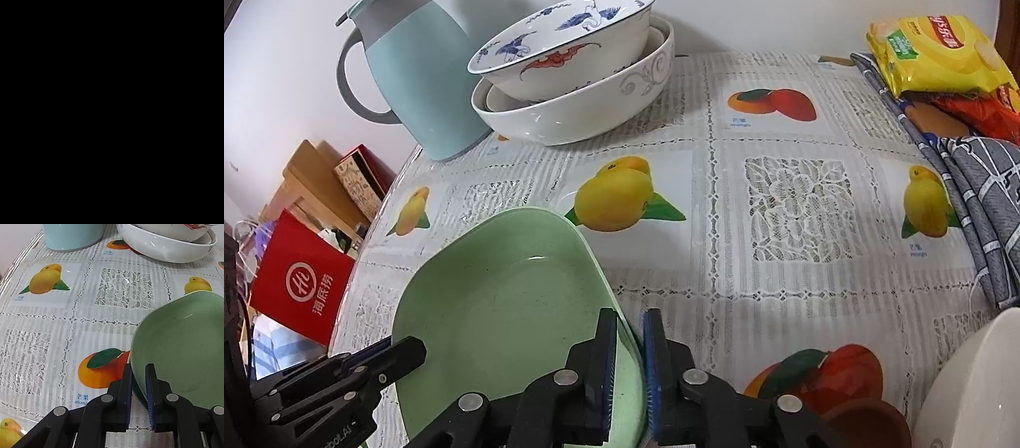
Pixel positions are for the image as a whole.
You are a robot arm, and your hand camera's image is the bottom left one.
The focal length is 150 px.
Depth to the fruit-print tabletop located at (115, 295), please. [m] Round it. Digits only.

0.20

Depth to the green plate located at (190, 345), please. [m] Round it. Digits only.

0.15

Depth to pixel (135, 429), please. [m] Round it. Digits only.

0.14

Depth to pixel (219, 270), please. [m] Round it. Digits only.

0.24

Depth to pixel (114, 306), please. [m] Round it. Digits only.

0.20

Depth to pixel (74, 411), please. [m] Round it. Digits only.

0.08

